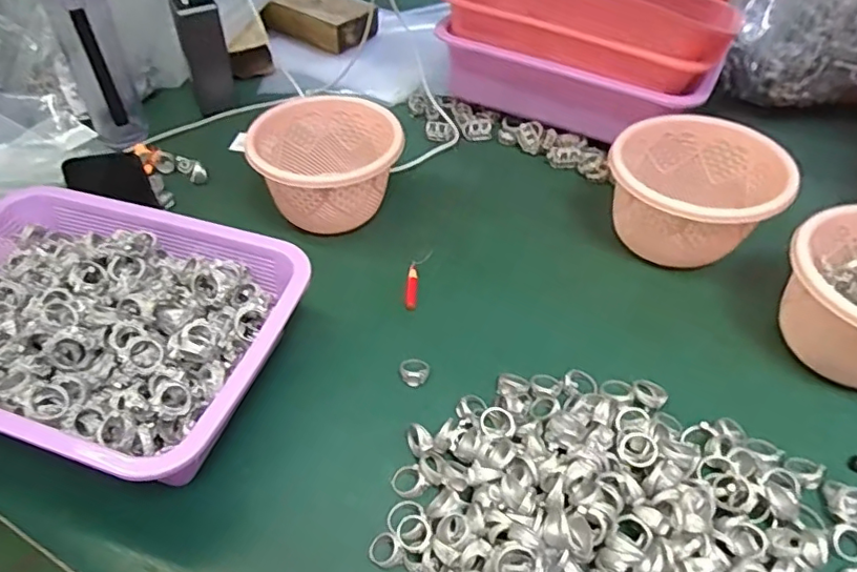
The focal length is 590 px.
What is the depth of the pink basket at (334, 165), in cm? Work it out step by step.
Opposite edges: (243, 148), (404, 148)
Physical size ≈ 16.3 cm
Size in the image = 404 - 243 = 161 px
Depth = focal length * physical size / size in the image = 590 * 16.3 / 161 = 59.7 cm
